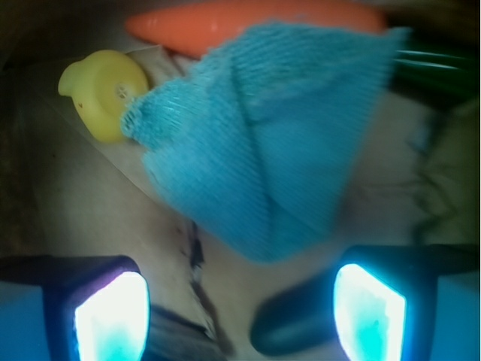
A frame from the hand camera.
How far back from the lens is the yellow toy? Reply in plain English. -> Roughly 8.3 centimeters from the viewpoint.
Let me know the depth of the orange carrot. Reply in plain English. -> Estimated at 8.1 centimeters.
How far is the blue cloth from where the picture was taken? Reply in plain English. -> About 9.0 centimeters from the camera.
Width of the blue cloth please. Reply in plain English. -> The blue cloth: about 6.9 centimeters.
